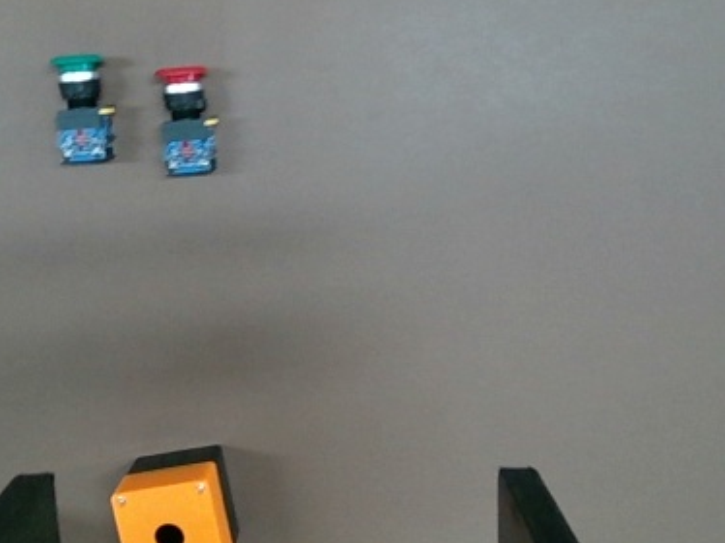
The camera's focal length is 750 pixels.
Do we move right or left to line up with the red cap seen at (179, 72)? Left
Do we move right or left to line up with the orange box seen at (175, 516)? Left
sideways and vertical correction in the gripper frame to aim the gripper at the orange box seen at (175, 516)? Left by 9.6 cm, down by 20.4 cm
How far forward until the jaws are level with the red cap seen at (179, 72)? 38.7 cm
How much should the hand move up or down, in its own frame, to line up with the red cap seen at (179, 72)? Up by 11.4 cm
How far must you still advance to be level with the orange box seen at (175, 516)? 35.7 cm
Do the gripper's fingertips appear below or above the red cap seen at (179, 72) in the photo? Below
